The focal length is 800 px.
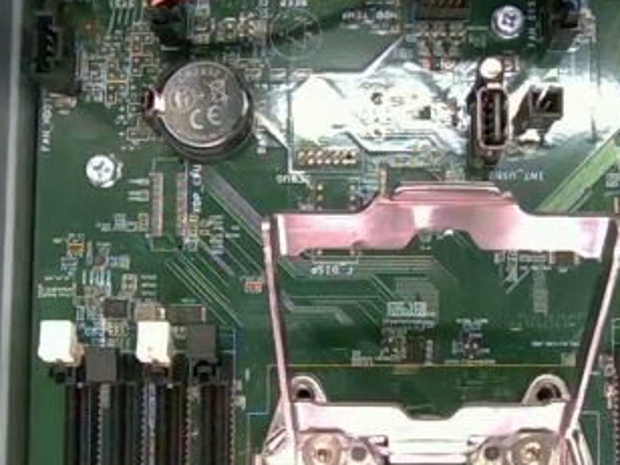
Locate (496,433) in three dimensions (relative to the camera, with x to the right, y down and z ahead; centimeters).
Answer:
(4.1, 4.5, 17.1)

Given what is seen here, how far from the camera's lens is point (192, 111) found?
188mm

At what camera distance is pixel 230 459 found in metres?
0.18

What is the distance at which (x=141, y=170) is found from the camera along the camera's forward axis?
0.19 meters

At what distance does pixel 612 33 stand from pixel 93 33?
4.85 inches

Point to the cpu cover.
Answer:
(429, 220)

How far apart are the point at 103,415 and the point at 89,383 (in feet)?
0.04

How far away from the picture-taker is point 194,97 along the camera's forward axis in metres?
0.19

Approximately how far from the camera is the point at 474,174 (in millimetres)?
185

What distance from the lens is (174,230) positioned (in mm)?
189

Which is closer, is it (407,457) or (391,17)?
(407,457)

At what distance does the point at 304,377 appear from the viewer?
0.592ft

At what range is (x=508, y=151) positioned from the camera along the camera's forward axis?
18.5 centimetres

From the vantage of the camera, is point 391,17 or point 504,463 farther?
point 391,17

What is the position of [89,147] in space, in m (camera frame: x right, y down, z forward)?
(-0.051, -0.019, 0.194)

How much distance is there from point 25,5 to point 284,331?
9.7cm

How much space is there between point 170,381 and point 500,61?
105 mm

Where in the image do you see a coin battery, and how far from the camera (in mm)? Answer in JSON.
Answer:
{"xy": [204, 107], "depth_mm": 188}

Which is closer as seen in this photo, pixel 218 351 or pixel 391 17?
pixel 218 351
